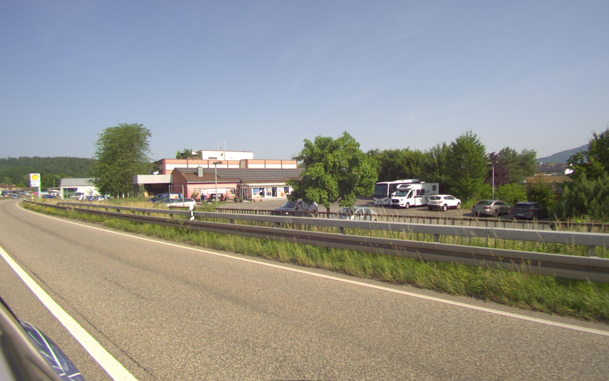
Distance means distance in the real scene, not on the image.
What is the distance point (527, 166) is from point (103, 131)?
97635mm

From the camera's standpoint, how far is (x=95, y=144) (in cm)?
6387

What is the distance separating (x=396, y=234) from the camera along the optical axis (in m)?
5.81

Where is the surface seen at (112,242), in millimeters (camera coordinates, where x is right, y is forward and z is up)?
(-6057, 10219, -1657)

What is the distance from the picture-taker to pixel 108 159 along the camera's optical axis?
64832 millimetres

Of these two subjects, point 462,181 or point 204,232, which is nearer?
point 204,232

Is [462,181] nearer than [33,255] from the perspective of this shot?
No

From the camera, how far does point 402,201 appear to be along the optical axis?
117 feet

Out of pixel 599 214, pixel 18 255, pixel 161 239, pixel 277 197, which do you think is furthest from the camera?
pixel 277 197

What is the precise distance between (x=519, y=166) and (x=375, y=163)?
3040 inches

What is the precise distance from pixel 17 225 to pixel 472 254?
22.1 metres

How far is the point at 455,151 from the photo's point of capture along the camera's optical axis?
34.9 metres

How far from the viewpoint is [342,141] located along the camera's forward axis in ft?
59.2

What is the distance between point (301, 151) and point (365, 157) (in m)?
3.78

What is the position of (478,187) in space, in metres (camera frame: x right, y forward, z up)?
(19.39, 34.35, 0.26)

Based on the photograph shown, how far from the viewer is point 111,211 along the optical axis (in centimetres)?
1679

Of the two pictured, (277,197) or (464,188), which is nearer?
(464,188)

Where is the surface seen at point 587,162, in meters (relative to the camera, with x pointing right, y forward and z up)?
(21.77, 23.98, 1.97)

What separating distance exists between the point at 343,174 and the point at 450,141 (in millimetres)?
24142

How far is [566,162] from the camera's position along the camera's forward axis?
83.0ft

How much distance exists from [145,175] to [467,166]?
203 feet

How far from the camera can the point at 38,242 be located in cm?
1040

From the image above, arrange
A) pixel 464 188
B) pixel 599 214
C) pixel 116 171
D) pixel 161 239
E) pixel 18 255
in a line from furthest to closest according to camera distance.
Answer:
1. pixel 116 171
2. pixel 464 188
3. pixel 599 214
4. pixel 161 239
5. pixel 18 255
